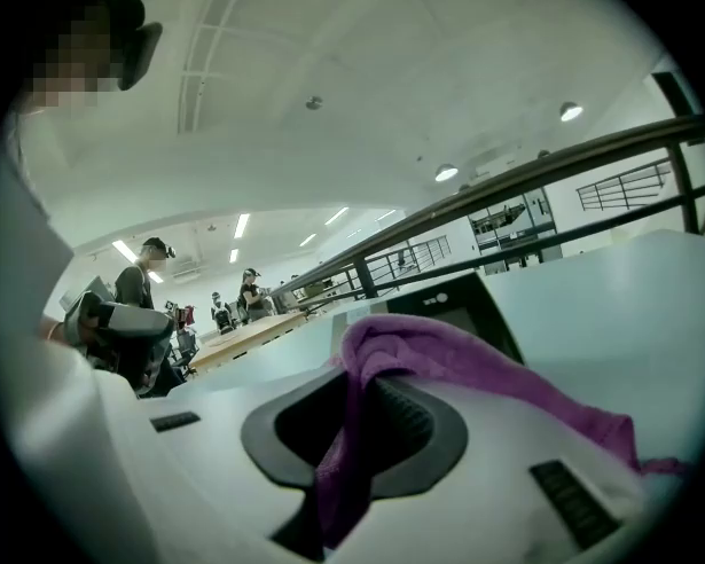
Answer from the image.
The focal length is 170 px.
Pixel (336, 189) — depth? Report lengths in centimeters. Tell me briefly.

Estimated at 298.5 centimeters.

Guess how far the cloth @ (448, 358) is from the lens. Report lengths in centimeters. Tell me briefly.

Maybe 9.9 centimeters.

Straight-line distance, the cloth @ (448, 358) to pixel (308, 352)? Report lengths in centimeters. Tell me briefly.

Looks like 39.1 centimeters.

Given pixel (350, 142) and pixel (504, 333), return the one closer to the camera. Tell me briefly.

Pixel (504, 333), I think.

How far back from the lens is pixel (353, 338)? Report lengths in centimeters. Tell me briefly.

The camera is 10.5 centimeters from pixel (353, 338).

